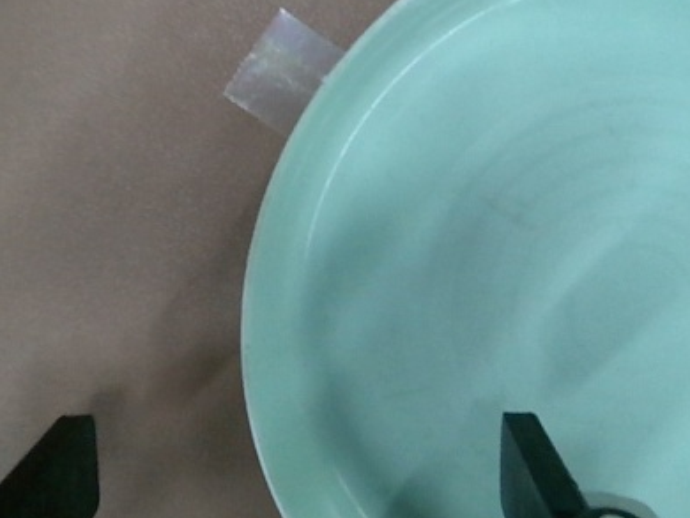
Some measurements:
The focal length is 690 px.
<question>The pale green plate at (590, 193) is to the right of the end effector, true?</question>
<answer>yep</answer>
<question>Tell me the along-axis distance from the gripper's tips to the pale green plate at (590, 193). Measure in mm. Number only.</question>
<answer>5</answer>
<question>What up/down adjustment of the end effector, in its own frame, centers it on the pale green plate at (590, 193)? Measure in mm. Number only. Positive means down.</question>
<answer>-56</answer>
